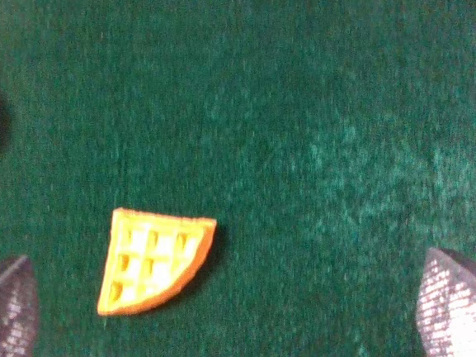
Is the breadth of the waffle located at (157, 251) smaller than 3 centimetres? no
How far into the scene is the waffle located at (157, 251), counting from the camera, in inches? 16.0 inches
